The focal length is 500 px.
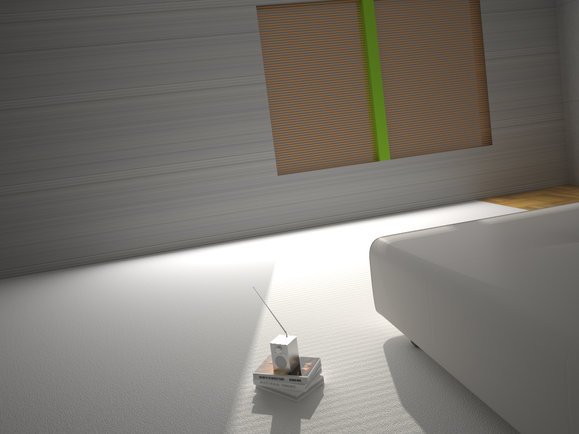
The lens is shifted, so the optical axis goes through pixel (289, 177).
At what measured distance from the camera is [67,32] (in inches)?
205

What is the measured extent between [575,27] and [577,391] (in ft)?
19.9

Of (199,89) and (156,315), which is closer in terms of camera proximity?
(156,315)

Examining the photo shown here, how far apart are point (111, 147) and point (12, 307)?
1.90 m

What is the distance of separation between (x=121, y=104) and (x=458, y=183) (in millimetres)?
4123

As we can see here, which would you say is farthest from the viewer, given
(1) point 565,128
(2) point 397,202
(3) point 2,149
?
(1) point 565,128

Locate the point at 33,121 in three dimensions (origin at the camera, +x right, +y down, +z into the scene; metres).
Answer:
(-2.66, -0.58, 5.19)

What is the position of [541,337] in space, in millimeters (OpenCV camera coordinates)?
(730, 463, 1446)

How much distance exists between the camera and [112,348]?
3005mm

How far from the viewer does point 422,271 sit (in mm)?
2171

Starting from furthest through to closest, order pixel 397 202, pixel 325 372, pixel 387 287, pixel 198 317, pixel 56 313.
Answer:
pixel 397 202, pixel 56 313, pixel 198 317, pixel 387 287, pixel 325 372

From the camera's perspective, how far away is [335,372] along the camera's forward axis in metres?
2.37

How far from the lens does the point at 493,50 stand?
626 cm

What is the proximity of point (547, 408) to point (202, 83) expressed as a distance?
15.6ft

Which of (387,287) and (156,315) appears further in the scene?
(156,315)

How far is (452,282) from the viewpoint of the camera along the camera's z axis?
1.95 metres

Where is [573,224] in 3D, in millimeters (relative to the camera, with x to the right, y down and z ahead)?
(1430, 237, 2516)

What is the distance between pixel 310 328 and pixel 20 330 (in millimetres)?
2119

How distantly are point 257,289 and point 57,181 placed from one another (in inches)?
109

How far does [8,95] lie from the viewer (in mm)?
5132

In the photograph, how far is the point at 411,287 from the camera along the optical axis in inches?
88.7

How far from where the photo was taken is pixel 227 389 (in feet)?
7.67

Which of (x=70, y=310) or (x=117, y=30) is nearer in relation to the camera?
(x=70, y=310)
